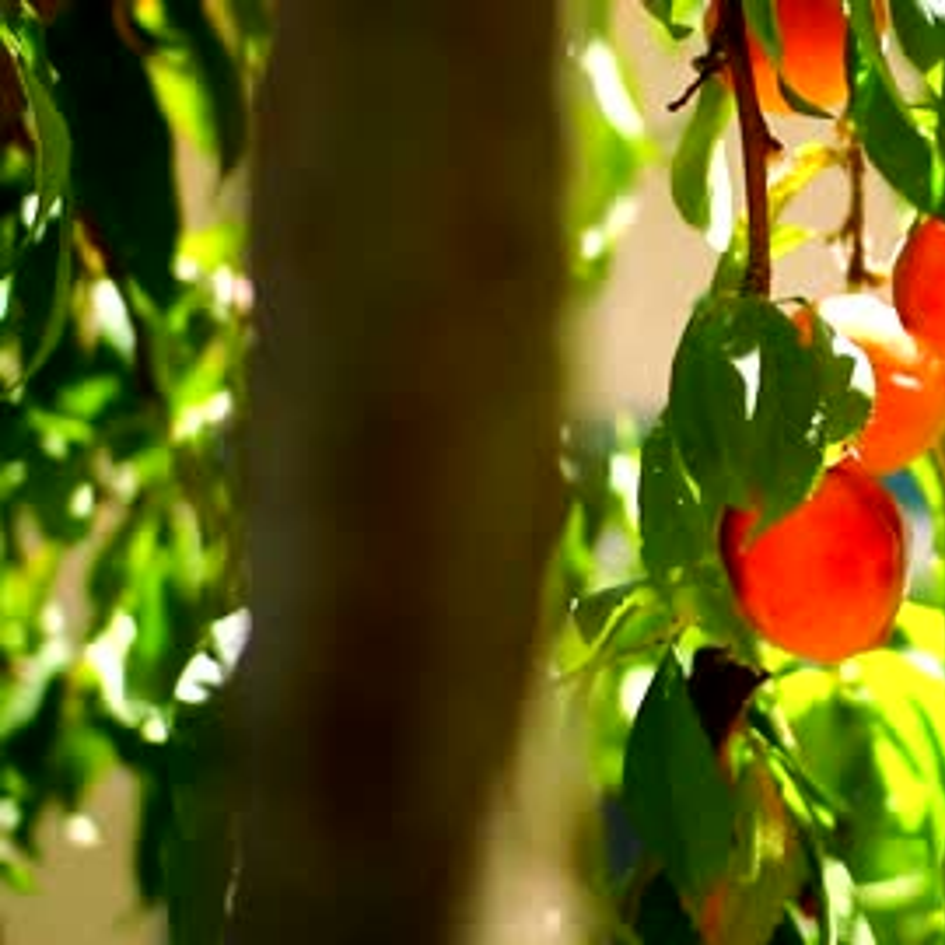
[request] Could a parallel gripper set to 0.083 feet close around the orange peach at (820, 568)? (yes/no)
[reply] no
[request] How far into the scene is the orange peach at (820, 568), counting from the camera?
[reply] 4.4 feet
